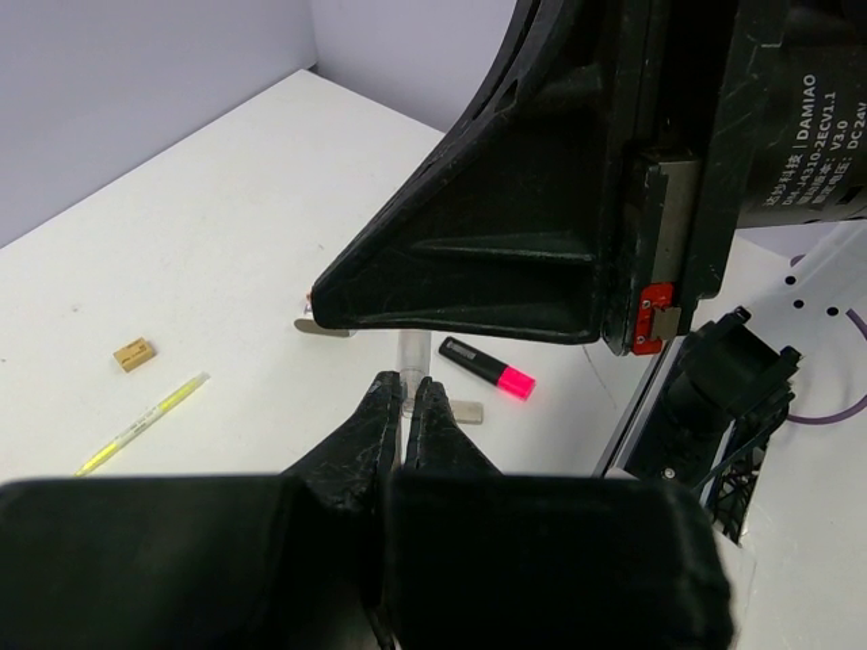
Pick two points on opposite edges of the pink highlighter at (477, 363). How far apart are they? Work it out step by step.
Actual span ≈ 10.5 cm
Opposite edges: (441, 345), (531, 390)
Span in the image = √((531 − 441)² + (390 − 345)²) = 101 px
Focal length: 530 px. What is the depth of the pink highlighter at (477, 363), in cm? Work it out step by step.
Distance from the camera = focal length × actual span ÷ span in the image = 530 × 10.5 ÷ 101 = 55.1 cm
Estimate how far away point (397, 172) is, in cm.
74.5
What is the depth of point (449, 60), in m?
0.76
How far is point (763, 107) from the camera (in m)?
0.11
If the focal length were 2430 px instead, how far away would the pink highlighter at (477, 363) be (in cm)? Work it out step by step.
Distance from the camera = focal length × actual span ÷ span in the image = 2430 × 10.5 ÷ 101 = 252.6 cm
